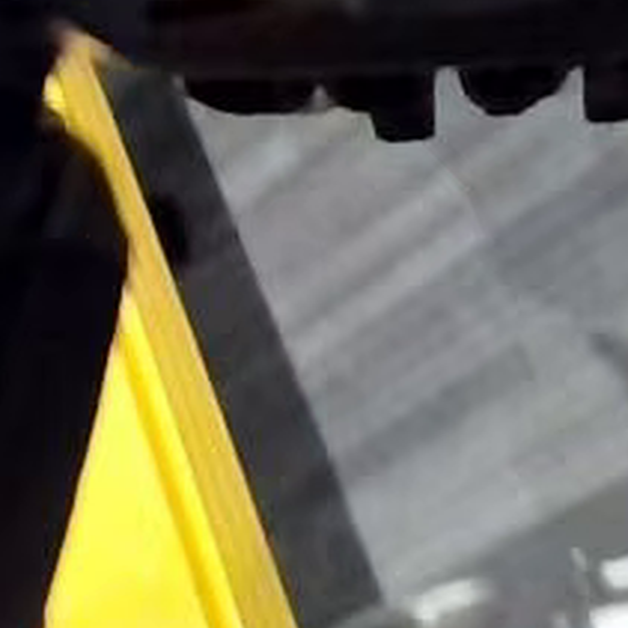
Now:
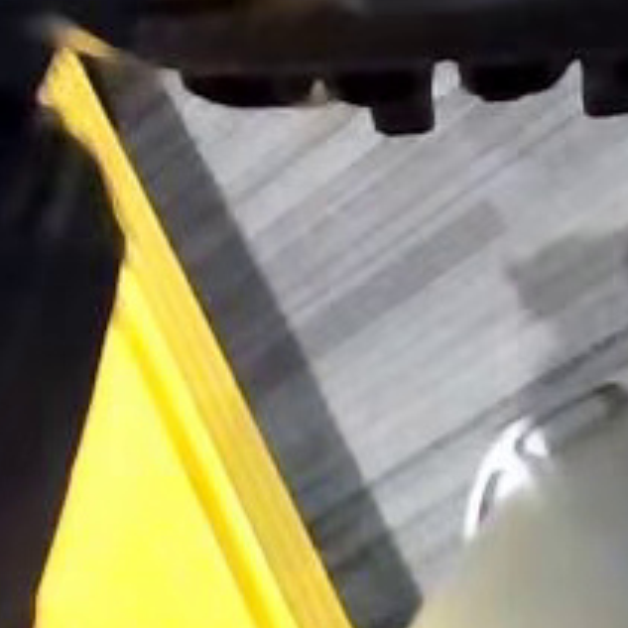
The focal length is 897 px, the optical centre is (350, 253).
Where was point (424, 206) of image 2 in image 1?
[454, 347]
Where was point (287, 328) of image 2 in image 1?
[325, 455]
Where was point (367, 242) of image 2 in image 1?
[402, 378]
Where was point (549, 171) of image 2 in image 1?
[570, 321]
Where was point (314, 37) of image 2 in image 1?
on the gripper
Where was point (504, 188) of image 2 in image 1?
[528, 335]
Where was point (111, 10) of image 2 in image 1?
on the gripper
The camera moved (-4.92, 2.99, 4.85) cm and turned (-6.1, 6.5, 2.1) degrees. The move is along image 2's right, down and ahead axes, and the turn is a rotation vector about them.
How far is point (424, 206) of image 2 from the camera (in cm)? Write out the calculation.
In image 1: (454, 347)
Lens distortion: small
Corrected for the turn = (454, 347) rotated by (6.1, -6.5, -2.1) degrees = (353, 249)
Disparity in x = 353 - 424 = -71 px
Pixels from centre = 353 - 350 = 3 px
Depth = (focal length · move right - pixels from centre · move ahead) / disparity = (897 · (-4.92) - 3 · 4.85) / (-71) = (-4413.24 - 14.55) / (-71) = -4427.79 / (-71) = 62.4 cm
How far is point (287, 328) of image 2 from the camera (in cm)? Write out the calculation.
In image 1: (325, 455)
Lens distortion: small
Corrected for the turn = (325, 455) rotated by (6.1, -6.5, -2.1) degrees = (229, 361)
Disparity in x = 229 - 287 = -58 px
Pixels from centre = 229 - 350 = -121 px
Depth = (focal length · move right - pixels from centre · move ahead) / disparity = (897 · (-4.92) - (-121) · 4.85) / (-58) = (-4413.24 - (-586.85)) / (-58) = -3826.39 / (-58) = 66.0 cm
